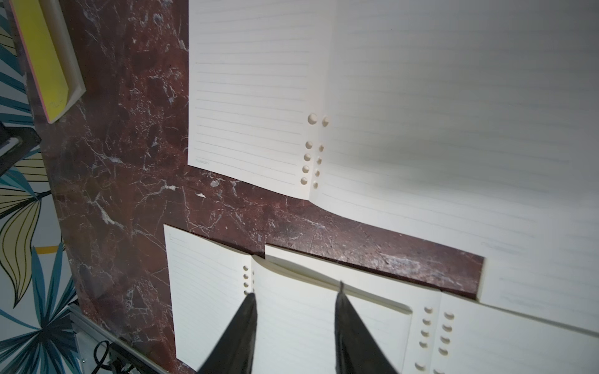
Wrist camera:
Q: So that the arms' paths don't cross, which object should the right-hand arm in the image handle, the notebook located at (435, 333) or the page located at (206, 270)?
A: the notebook
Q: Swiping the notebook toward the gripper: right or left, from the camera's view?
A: left
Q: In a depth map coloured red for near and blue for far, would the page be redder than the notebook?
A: no
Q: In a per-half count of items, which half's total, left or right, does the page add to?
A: left
